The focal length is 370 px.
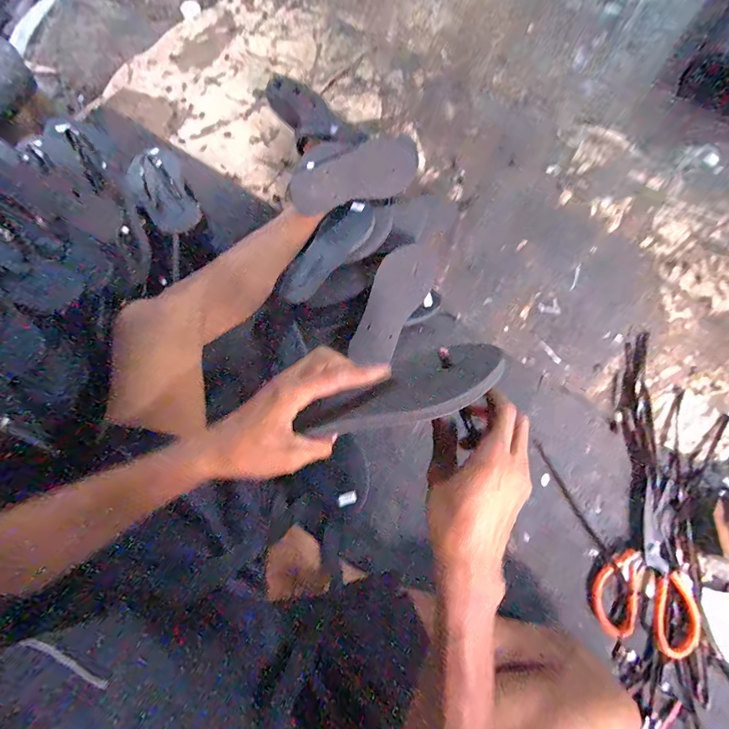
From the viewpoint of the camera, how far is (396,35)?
0.85 meters

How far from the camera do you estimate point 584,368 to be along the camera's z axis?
23.90 inches

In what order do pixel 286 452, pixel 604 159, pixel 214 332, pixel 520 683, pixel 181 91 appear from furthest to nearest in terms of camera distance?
pixel 181 91 → pixel 604 159 → pixel 214 332 → pixel 520 683 → pixel 286 452

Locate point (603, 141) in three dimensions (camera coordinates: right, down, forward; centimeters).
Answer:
(47.8, -44.8, 74.4)

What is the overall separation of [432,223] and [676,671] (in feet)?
2.42

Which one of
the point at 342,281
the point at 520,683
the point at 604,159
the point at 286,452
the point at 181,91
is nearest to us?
the point at 286,452

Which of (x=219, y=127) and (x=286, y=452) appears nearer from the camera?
(x=286, y=452)

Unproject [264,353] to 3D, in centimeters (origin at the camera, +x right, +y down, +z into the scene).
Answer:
(-15.4, -1.6, 57.0)

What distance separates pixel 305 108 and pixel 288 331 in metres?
0.41

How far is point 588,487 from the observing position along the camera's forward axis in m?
0.55

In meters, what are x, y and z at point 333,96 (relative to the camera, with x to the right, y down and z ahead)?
(-0.066, -0.567, 0.786)

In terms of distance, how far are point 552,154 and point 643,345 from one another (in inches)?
16.15

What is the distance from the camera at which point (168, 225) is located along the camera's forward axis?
61.2 centimetres

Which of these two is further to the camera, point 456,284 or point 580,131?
point 580,131

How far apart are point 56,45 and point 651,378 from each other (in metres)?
1.39

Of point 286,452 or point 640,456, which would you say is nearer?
point 286,452

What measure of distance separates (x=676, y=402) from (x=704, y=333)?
0.14 meters

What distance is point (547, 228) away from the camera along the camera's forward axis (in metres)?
0.69

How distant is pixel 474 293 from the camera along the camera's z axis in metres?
0.66

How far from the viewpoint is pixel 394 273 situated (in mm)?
604

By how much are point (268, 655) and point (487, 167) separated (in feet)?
2.73

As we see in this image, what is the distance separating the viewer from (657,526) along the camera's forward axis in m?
0.52

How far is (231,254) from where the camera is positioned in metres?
0.57
